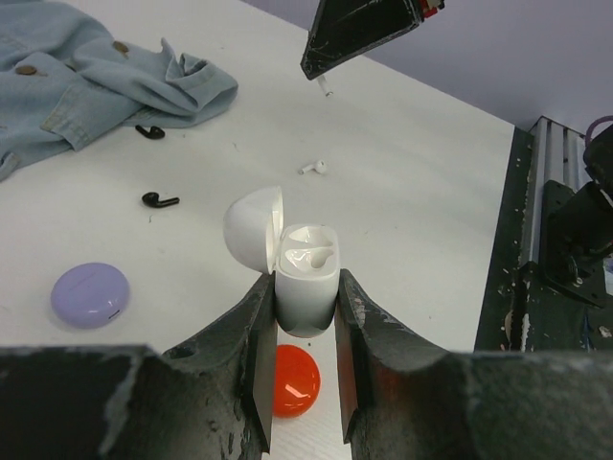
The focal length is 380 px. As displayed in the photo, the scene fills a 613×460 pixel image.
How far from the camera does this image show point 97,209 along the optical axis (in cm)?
32.7

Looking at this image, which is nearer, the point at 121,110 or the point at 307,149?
the point at 121,110

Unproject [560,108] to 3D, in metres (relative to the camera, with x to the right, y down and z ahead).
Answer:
(0.431, -0.209, 0.642)

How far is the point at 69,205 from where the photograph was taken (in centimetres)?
32.4

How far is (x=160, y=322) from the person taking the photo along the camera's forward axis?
0.907 ft

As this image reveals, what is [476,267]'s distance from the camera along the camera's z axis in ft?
1.281

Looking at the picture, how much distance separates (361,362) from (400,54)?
731mm

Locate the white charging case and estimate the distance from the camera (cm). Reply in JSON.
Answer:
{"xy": [308, 253], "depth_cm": 12.2}

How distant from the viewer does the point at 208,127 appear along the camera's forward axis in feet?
1.427

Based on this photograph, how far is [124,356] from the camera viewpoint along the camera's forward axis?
3.4cm

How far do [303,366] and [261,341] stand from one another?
0.190 meters

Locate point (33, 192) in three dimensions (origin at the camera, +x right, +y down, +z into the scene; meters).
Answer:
(-0.245, -0.033, 0.324)

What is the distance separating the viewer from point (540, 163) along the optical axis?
56.1 centimetres

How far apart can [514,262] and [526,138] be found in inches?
12.02

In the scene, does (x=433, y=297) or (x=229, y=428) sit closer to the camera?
(x=229, y=428)

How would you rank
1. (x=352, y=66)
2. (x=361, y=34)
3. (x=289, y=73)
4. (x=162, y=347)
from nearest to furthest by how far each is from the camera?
(x=361, y=34) → (x=162, y=347) → (x=289, y=73) → (x=352, y=66)

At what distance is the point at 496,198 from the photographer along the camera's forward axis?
1.570 ft

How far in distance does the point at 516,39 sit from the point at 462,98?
0.126m
